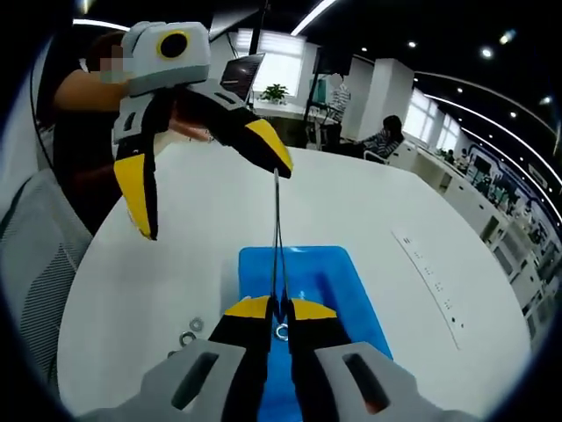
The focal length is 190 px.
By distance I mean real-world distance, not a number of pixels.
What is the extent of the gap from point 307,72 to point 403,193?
163.95 inches

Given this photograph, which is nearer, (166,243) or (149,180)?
(149,180)

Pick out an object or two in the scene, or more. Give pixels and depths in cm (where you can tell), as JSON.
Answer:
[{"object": "single washer", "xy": [281, 332], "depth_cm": 16.2}, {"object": "tweezers", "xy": [277, 238]}]

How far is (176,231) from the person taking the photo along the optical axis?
24.7 cm

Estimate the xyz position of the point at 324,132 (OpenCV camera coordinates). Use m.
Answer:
(0.534, -1.036, 2.143)

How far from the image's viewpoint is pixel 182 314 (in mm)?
156

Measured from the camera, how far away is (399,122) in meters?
1.453

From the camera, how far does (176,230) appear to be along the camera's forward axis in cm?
24.8

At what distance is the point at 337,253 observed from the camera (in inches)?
8.07

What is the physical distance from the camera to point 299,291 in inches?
8.18

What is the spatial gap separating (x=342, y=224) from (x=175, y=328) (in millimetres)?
308

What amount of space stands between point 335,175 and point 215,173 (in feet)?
1.075

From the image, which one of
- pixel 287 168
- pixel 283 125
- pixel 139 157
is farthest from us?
pixel 283 125

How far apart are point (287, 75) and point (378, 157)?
3.067 m

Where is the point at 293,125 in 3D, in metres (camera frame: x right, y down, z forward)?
(0.170, -1.306, 2.503)

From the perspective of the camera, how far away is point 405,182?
2.117 feet

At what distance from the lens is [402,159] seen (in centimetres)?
247.0
